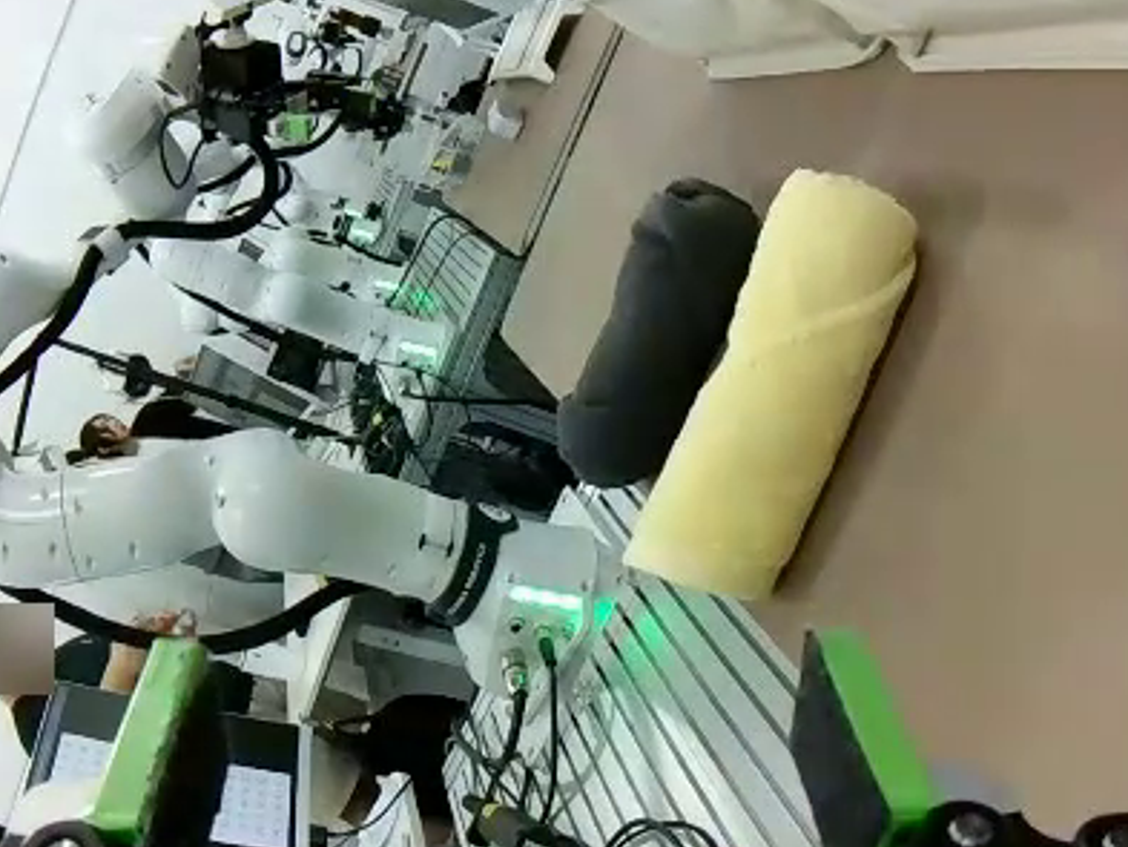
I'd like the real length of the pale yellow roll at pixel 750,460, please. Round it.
around 8 inches
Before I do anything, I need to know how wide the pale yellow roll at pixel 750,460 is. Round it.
around 3 inches
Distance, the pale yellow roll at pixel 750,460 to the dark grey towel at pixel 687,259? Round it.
around 7 inches
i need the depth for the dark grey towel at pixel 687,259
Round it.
around 25 inches
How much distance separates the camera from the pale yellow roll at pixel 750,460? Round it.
around 19 inches
